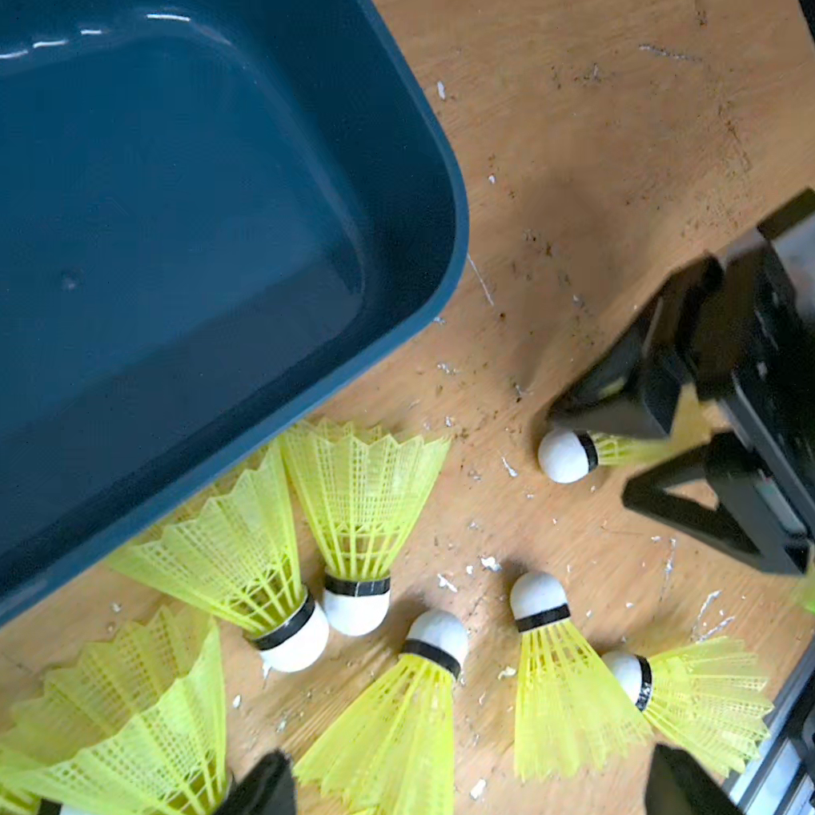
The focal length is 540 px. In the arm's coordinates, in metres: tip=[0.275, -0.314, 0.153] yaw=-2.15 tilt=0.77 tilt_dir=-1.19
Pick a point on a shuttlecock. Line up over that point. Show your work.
Shuttlecock: at (362, 476)
Where the gripper would land: (303, 656)
Error right in the image ≈ 0.012 m
Error up in the image ≈ 0.060 m
Image right, in the arm's axes = (cos(yaw), sin(yaw)) = (cos(-2.15), sin(-2.15)) = (-0.547, -0.837)
Image up, in the arm's axes = (-sin(yaw), cos(yaw)) = (0.837, -0.547)
Move = error right * image right + error up * image up = 0.012 * (-0.547, -0.837) + 0.060 * (0.837, -0.547) = (0.044, -0.043) m
New position = tip + move = (0.275, -0.314) + (0.044, -0.043) = (0.319, -0.357) m
Length of the move = sqrt(0.044^2 + (-0.043)^2) = 0.062 m
Already lined up (within 0.02 m)? 0.062 >= 0.02, so no
